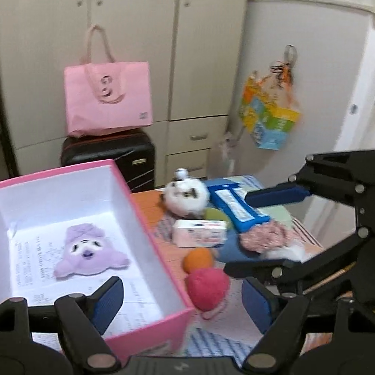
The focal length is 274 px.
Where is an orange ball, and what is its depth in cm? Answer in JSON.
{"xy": [198, 260], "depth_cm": 38.7}
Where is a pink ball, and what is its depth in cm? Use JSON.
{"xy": [207, 287], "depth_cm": 35.1}
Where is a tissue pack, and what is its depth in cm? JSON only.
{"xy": [199, 231], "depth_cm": 43.1}
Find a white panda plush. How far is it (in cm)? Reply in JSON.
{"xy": [185, 195], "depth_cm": 45.0}
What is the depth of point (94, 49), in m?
0.840
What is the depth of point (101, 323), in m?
0.113
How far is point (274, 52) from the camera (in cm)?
93.7
